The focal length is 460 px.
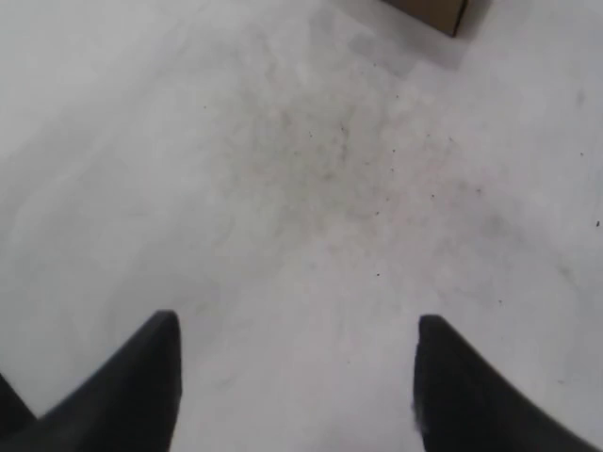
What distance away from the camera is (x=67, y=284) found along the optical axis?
15.01 inches

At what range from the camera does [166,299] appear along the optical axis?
0.37 metres

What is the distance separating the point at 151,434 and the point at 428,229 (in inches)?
11.74

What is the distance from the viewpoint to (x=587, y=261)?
0.35 metres

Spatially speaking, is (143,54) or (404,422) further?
(143,54)

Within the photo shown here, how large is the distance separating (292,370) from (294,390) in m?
0.01

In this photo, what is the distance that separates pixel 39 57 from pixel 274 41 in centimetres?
23.4

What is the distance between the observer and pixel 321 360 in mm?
342

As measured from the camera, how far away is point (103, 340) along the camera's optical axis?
1.190 feet

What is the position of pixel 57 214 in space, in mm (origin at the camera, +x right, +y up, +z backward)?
(-207, -6, -405)

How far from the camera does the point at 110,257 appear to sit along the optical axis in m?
0.39

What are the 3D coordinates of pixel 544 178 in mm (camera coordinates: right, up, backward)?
(189, 22, -374)

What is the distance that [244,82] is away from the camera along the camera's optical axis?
0.43m

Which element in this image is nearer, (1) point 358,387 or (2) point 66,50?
(1) point 358,387

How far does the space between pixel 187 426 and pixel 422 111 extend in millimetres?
306

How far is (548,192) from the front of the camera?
1.212ft

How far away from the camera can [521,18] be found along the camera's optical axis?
0.43 meters

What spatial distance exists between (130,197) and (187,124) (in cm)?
8.1

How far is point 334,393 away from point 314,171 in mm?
171

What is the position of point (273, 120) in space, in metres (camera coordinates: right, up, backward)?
(-0.025, 0.076, -0.417)
